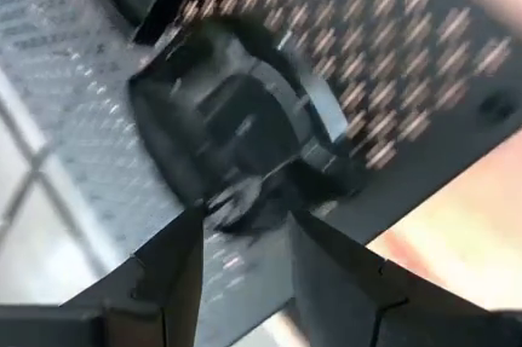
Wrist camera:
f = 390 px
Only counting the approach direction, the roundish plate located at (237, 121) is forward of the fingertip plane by 74mm.
